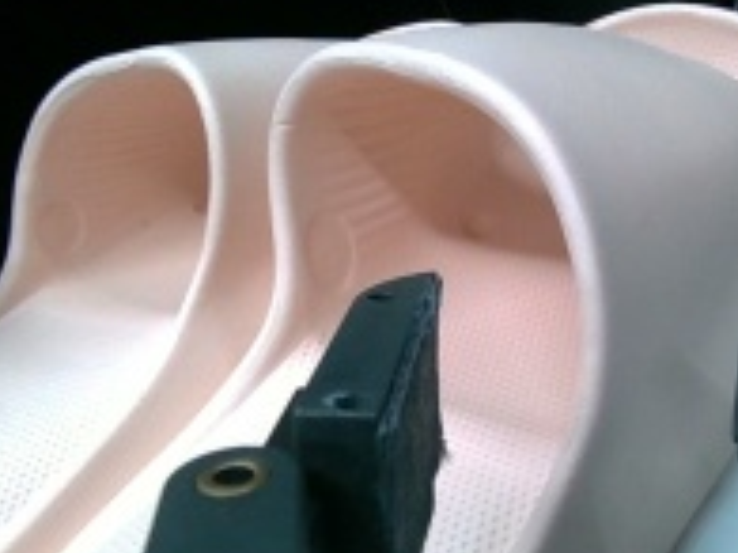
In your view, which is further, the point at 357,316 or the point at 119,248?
the point at 119,248

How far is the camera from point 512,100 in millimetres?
122

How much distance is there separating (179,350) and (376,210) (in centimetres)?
5.4

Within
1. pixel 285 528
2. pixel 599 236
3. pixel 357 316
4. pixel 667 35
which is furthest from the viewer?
pixel 667 35

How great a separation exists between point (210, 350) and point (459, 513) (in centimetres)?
8.4

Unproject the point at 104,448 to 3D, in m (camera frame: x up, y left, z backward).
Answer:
(-0.035, 0.053, -0.180)

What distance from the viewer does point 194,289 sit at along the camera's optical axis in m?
0.200

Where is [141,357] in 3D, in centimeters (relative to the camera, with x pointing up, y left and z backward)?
(-1.9, 5.3, -20.8)

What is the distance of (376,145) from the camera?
0.188 metres

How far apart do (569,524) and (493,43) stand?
0.279 ft

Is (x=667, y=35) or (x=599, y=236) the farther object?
(x=667, y=35)

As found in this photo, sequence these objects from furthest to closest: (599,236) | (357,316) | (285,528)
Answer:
(599,236) → (357,316) → (285,528)

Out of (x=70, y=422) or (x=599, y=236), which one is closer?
(x=599, y=236)

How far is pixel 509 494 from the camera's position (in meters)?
0.131

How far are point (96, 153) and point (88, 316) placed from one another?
4.7cm

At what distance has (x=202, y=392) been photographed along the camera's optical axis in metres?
0.191

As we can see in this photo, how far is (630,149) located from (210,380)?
108 mm

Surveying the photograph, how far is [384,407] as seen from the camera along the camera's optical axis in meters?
0.073

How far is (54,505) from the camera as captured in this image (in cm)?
17.2

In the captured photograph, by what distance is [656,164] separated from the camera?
135 millimetres

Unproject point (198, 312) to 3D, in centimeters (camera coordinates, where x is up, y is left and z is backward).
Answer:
(-0.8, 3.8, -19.8)

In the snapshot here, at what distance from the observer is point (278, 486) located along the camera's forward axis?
68 millimetres
